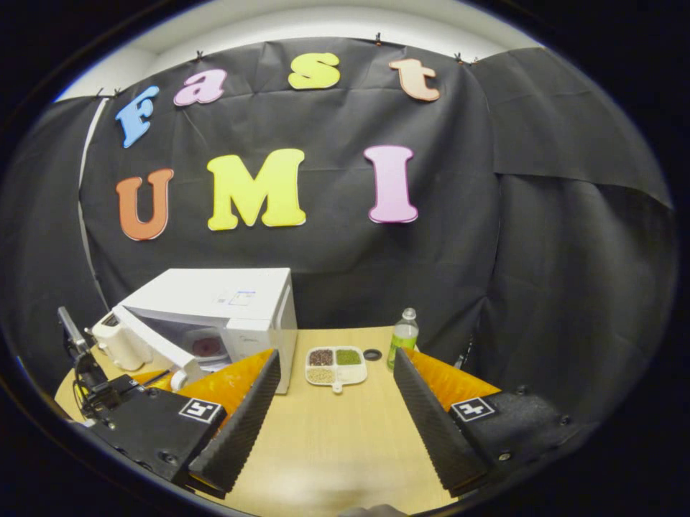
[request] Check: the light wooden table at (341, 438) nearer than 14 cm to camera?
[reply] No.
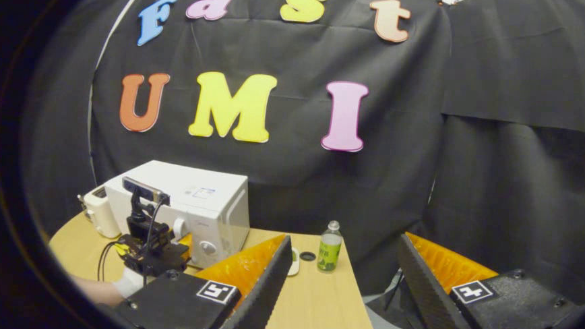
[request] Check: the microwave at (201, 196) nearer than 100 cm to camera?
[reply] Yes.
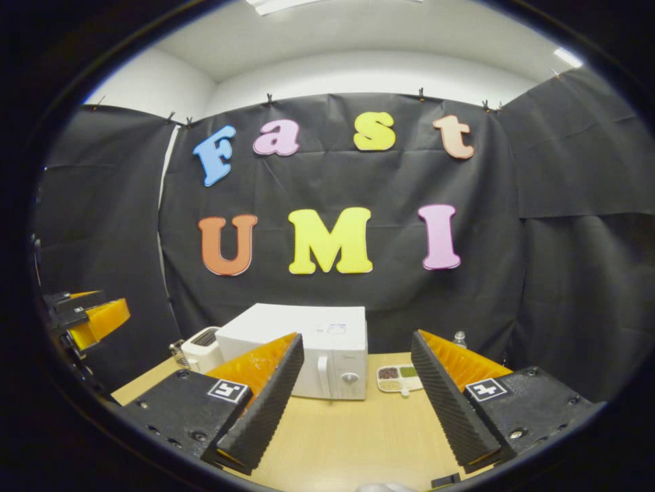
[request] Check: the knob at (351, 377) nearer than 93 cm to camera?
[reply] Yes.
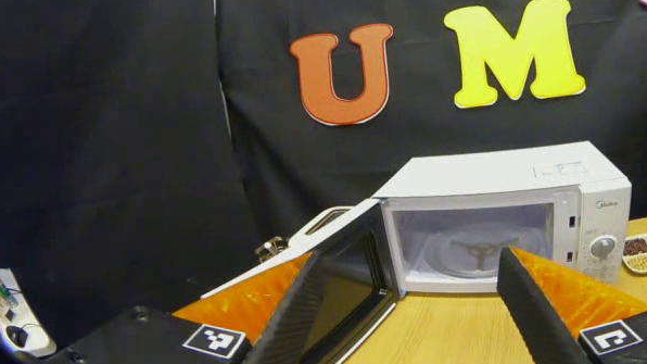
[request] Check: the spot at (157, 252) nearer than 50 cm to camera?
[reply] No.
